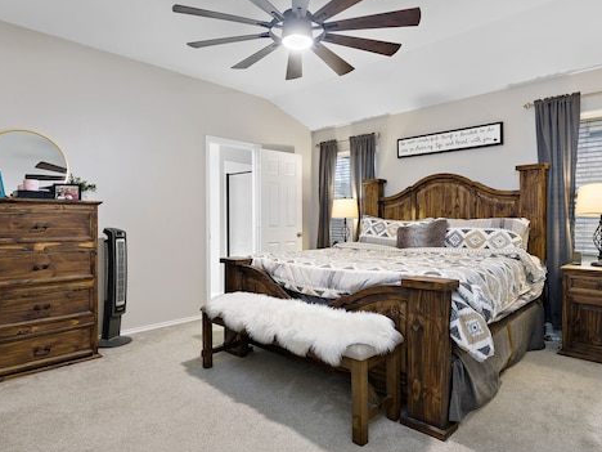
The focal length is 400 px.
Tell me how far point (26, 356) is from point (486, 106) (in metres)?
4.76

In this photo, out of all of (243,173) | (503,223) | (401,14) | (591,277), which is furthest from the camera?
(243,173)

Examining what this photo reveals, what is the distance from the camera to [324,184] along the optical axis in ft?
18.6

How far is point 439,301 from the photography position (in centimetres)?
210

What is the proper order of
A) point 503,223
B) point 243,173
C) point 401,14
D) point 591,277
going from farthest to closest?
1. point 243,173
2. point 503,223
3. point 591,277
4. point 401,14

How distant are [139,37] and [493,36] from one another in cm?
318

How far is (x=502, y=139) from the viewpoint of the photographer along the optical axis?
13.5ft

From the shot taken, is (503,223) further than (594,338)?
Yes

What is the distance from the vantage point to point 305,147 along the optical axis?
589cm

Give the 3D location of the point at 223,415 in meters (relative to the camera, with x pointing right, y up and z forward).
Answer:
(-0.45, -1.10, 2.34)

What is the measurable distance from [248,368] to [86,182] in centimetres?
234

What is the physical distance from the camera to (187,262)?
455 centimetres

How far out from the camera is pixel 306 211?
19.4 feet

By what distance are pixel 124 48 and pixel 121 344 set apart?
280cm

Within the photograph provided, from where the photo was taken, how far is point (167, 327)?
14.0 feet

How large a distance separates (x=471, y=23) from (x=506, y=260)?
79.4 inches

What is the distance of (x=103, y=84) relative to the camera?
393 centimetres

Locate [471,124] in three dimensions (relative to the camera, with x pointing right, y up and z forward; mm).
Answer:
(1866, 1112, 4349)

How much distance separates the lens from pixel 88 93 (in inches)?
151

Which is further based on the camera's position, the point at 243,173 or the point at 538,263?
the point at 243,173

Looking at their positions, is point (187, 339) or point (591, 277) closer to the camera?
point (591, 277)

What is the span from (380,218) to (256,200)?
1.59 metres

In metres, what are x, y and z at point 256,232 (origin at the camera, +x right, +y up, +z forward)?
(-0.57, -0.08, 5.17)
